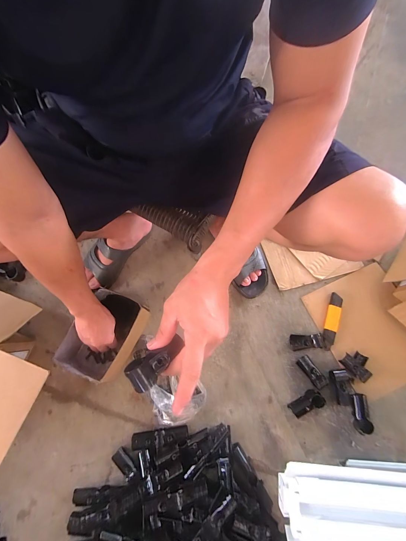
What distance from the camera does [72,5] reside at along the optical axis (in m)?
0.18

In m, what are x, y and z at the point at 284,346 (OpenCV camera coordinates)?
(0.217, 0.202, 0.631)

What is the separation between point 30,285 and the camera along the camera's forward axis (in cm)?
68.9

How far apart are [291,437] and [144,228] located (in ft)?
2.14

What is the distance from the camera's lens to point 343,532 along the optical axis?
1.254 ft

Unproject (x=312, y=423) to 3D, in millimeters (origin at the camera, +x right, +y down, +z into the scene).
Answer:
(270, 378, 588)

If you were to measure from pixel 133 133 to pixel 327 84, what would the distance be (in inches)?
10.19

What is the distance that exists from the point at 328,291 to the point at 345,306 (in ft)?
0.18

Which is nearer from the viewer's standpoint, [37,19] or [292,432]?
[37,19]

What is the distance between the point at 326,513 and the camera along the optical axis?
1.264 feet

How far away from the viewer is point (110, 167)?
0.41 metres

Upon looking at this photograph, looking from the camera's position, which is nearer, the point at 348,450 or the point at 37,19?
the point at 37,19

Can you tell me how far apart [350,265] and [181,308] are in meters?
0.60

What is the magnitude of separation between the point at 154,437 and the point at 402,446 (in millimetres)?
589

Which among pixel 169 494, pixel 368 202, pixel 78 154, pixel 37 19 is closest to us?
pixel 37 19

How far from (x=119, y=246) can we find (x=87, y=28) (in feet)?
1.55

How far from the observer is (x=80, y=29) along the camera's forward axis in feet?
0.66

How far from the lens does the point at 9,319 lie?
1.846ft

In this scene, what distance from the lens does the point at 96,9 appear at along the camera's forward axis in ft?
0.62

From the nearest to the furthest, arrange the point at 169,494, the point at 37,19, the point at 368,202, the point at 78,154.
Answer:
1. the point at 37,19
2. the point at 368,202
3. the point at 78,154
4. the point at 169,494

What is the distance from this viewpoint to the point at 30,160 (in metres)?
0.30

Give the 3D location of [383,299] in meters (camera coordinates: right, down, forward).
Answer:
(0.493, 0.079, 0.646)

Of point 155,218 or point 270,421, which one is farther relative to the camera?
point 270,421
